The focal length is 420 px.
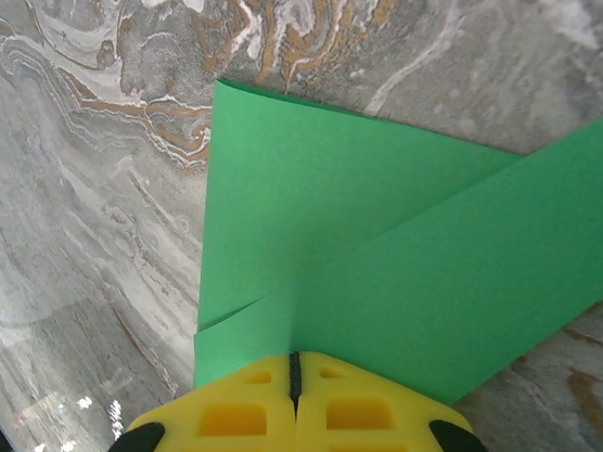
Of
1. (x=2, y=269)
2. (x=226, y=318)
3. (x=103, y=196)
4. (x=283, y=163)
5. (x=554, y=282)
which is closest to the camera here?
(x=554, y=282)

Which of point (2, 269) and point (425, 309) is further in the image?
point (2, 269)

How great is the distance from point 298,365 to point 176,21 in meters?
0.078

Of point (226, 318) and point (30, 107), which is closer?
point (226, 318)

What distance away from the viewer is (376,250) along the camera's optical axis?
7.6cm

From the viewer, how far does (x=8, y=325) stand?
23.5 cm

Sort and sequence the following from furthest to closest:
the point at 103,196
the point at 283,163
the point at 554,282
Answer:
the point at 103,196, the point at 283,163, the point at 554,282

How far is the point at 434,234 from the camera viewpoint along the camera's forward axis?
0.069m

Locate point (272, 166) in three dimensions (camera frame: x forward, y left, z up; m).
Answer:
(0.084, 0.006, 0.012)

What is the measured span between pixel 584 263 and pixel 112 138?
0.115m

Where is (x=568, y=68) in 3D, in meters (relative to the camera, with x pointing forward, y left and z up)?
(0.052, -0.033, 0.020)

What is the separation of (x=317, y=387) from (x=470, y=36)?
60mm

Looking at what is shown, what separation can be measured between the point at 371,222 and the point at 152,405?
4.61 inches

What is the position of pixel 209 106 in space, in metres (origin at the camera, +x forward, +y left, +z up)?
(0.092, 0.020, 0.026)

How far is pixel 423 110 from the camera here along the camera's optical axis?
64mm

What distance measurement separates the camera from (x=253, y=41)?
80 millimetres

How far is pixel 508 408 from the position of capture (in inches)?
2.73

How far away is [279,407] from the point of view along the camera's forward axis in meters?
0.068

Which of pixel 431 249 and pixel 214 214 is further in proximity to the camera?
pixel 214 214

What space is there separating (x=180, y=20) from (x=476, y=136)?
67 millimetres

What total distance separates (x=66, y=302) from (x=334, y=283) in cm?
13.8

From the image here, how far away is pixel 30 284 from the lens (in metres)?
0.193

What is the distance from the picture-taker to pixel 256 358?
0.337 feet
